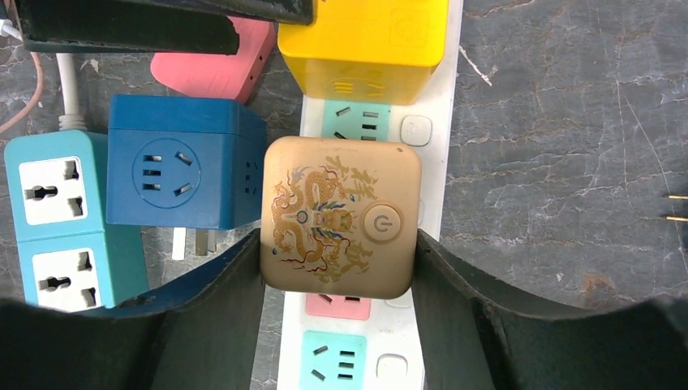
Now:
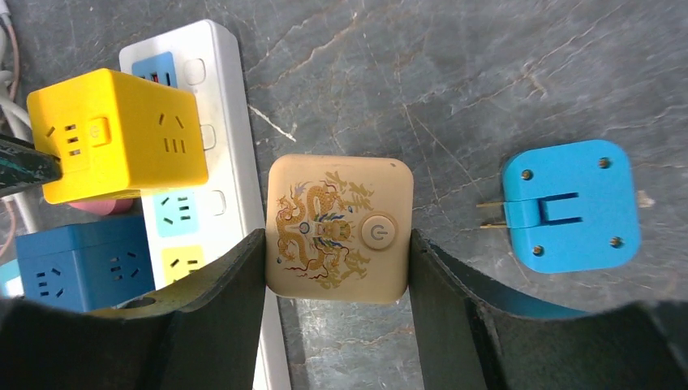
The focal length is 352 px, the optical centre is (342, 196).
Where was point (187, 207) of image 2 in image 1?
[375, 127]
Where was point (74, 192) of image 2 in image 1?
[340, 44]
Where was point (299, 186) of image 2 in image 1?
moved
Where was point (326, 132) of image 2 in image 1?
[528, 85]
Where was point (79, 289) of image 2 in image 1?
[217, 192]
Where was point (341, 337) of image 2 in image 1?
hidden
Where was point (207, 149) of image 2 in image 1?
hidden
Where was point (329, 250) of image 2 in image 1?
moved
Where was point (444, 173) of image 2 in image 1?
[638, 159]
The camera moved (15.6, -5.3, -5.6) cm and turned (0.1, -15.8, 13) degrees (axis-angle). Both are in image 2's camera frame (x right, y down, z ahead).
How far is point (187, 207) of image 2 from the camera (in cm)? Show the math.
Match in image 1: (375, 127)
Lens distortion: small
With the camera's turn undone = (375, 127) rotated by (-0.1, 15.8, -13) degrees = (459, 106)
Disparity in x = 459 - 187 = 272 px
Pixels from centre = 459 - 342 = 117 px
Depth = (focal length * move right - pixels from centre * move ahead) / disparity = (352 * 15.6 - 117 * (-5.6)) / 272 = (5491.2 - (-655.2)) / 272 = 6146.4 / 272 = 22.6 cm
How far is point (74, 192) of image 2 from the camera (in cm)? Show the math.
Match in image 1: (340, 44)
Lens distortion: small
With the camera's turn undone = (340, 44) rotated by (-0.1, 15.8, -13) degrees = (403, 34)
Disparity in x = 403 - 74 = 329 px
Pixels from centre = 403 - 342 = 61 px
Depth = (focal length * move right - pixels from centre * move ahead) / disparity = (352 * 15.6 - 61 * (-5.6)) / 329 = (5491.2 - (-341.6)) / 329 = 5832.8 / 329 = 17.7 cm
